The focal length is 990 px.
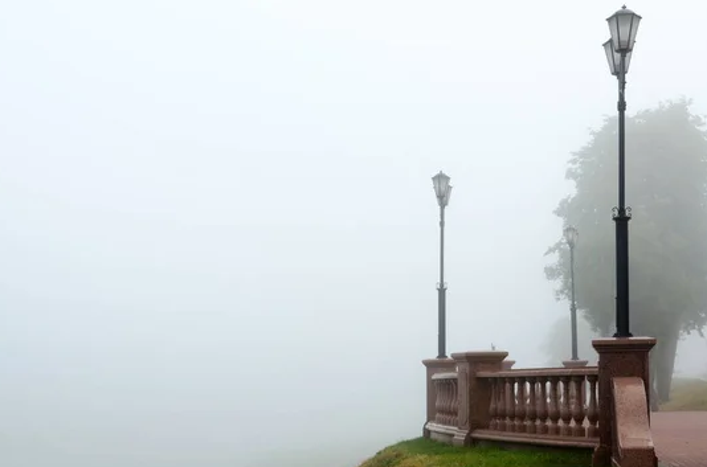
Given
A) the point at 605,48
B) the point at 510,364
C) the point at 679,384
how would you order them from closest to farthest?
the point at 605,48 < the point at 510,364 < the point at 679,384

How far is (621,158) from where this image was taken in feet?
47.3

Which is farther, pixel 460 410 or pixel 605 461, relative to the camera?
pixel 460 410

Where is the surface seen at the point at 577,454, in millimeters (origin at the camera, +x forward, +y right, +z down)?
(13218, 3007, 2962)

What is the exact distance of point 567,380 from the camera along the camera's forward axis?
44.4ft

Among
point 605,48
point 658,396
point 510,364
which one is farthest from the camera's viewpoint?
point 658,396

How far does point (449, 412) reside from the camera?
60.2 ft

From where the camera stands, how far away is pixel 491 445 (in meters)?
15.7

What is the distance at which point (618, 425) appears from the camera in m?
11.7

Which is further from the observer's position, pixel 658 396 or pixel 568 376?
pixel 658 396

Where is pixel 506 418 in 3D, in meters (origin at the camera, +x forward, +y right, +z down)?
(15.56, 2.41, 2.92)

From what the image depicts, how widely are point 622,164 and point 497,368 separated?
4.10 meters

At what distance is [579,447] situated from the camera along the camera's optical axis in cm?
1317

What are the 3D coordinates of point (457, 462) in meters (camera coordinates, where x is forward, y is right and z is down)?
(14.21, 1.50, 3.30)

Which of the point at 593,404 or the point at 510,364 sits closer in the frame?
the point at 593,404

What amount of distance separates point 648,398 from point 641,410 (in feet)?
1.25

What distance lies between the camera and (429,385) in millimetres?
21470

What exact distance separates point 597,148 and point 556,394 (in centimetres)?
3371

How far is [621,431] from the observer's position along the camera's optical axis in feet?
38.1

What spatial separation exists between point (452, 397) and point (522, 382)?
332cm

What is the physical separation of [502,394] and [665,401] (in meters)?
30.5

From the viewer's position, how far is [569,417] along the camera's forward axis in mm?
13689

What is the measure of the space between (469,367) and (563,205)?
31872 millimetres
